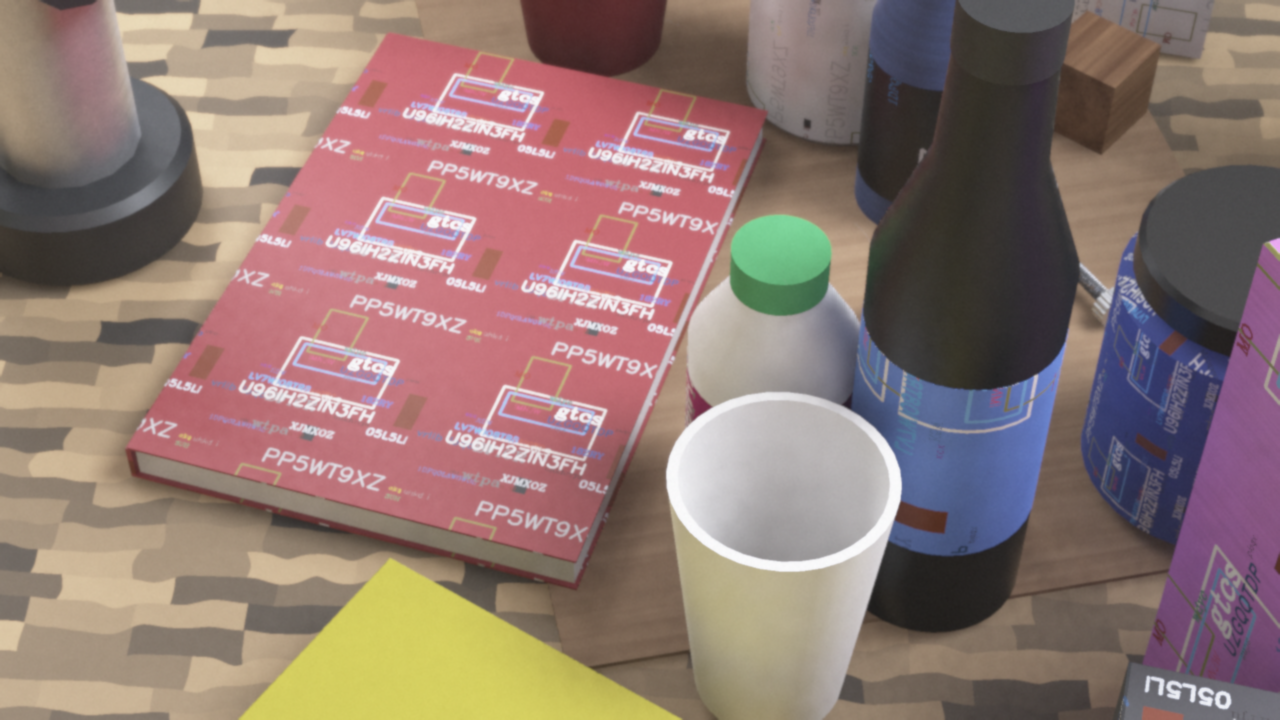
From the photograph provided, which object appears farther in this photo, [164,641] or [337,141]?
[337,141]

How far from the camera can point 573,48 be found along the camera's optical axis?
2.928 feet

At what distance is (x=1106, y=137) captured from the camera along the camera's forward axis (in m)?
0.869

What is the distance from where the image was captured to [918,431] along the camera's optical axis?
649 millimetres

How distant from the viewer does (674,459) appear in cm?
63.9

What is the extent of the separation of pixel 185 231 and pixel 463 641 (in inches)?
9.65

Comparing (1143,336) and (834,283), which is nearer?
(1143,336)

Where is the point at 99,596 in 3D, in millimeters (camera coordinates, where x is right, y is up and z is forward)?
(-176, -77, 726)

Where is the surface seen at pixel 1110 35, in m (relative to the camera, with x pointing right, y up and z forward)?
(0.184, 0.127, 0.871)

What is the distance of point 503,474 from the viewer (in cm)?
74.0

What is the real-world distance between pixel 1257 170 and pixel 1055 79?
0.161m

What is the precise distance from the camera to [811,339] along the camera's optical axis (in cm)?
66.7

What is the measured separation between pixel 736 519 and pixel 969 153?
15.1cm

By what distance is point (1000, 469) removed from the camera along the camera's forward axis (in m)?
0.660

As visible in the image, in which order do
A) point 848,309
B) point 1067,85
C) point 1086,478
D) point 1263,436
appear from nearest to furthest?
point 1263,436 → point 848,309 → point 1086,478 → point 1067,85

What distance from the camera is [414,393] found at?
0.765 m

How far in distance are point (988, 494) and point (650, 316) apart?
0.554 feet

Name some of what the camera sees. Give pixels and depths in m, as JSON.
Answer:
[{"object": "block", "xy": [1103, 82], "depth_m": 0.851}, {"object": "bottle", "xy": [970, 321], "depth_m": 0.613}]
